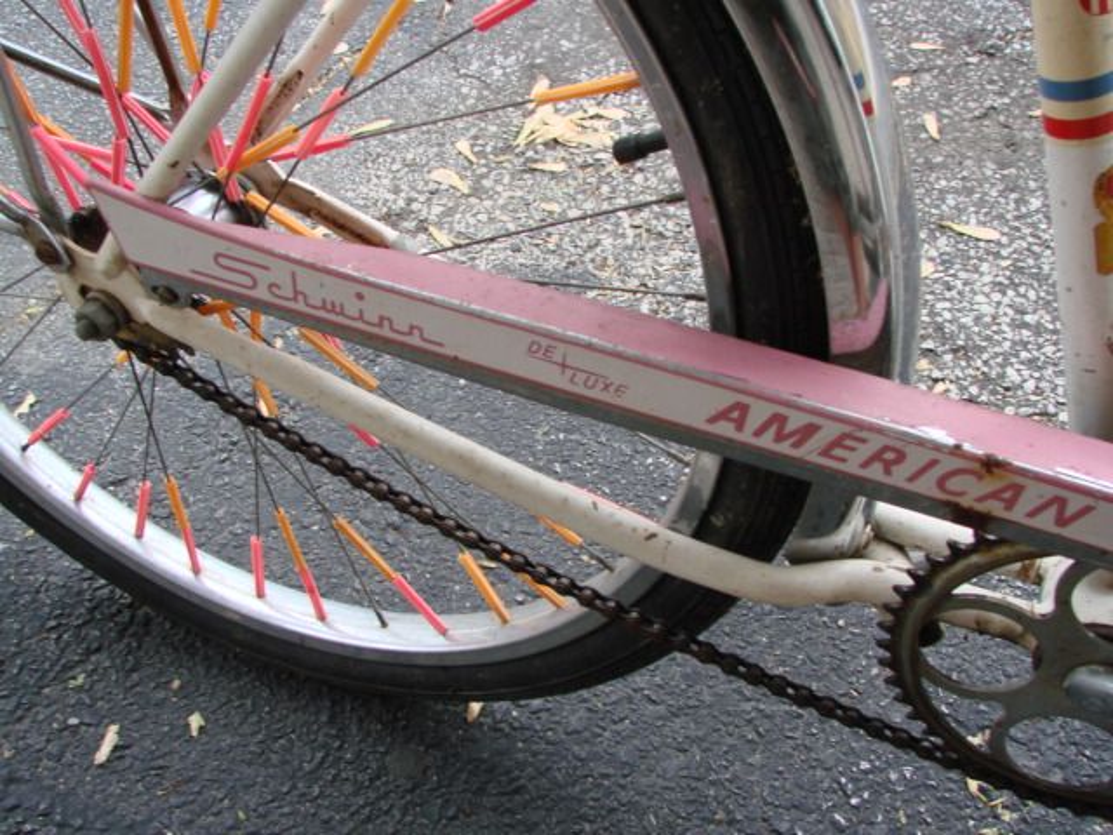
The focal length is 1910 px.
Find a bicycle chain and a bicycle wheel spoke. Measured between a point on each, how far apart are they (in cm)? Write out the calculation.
Bicycle chain: pixel (586, 592), depth ≈ 88.6 cm
Bicycle wheel spoke: pixel (562, 221), depth ≈ 89.8 cm
Offset in the image plane ≈ 17.3 cm
Depth offset = 89.8 - 88.6 = 1.2 cm
Straight-line distance = √(offset in the image plane² + depth offset²) = √(17.3² + 1.2²) = 17.3 cm
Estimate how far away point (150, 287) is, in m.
0.861
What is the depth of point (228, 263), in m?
0.818
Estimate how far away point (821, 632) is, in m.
1.117
